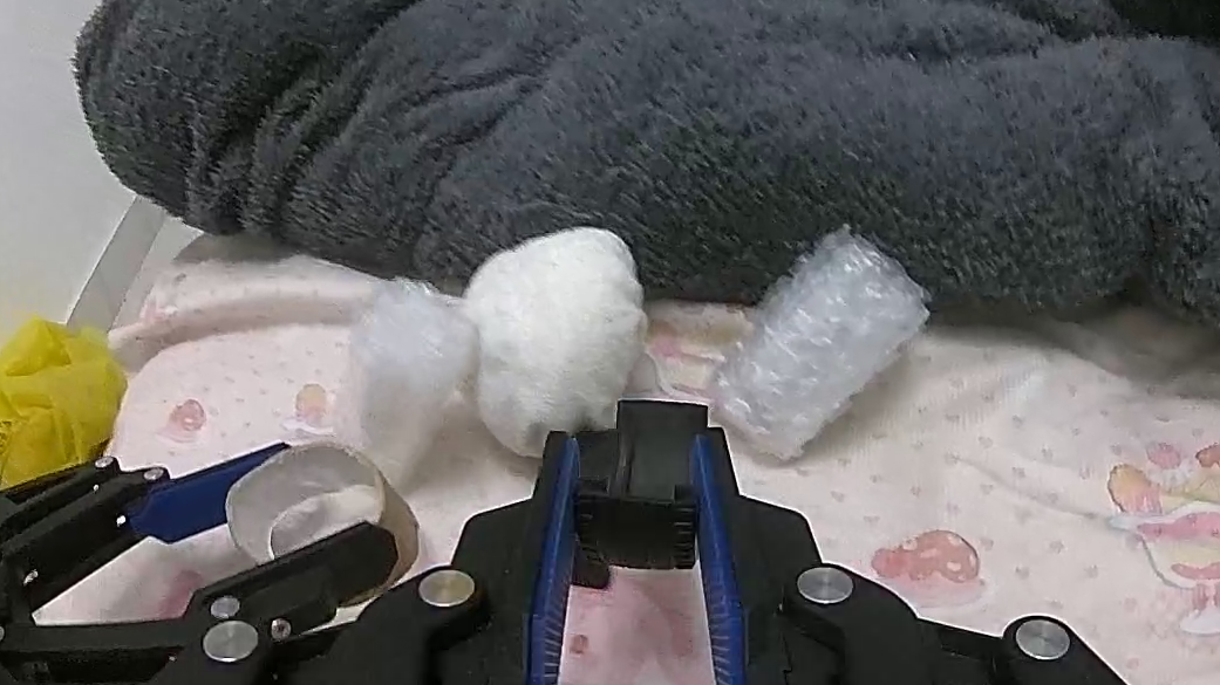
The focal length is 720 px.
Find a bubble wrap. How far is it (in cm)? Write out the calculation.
Position in the image: (813, 353)
Edge pixels: (763, 298), (859, 393)
Span in the image = √((859 − 763)² + (393 − 298)²) = 135 px
Physical span ≈ 3.8 cm
Depth = focal length × physical span / span in the image = 720 × 3.8 / 135 = 20.3 cm
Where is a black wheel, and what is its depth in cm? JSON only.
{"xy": [636, 508], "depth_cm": 11.1}
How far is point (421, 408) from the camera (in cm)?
19.7
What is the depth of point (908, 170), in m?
0.185
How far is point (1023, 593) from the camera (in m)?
0.146
